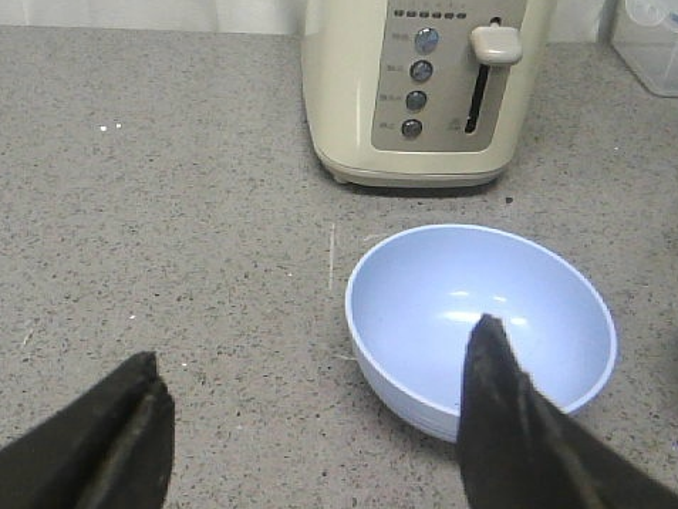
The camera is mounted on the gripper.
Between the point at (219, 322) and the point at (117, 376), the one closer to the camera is the point at (117, 376).
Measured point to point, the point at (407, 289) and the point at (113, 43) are 427mm apart.
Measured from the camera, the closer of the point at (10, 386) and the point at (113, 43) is the point at (10, 386).
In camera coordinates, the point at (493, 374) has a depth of 107mm.
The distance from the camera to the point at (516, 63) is 407mm.
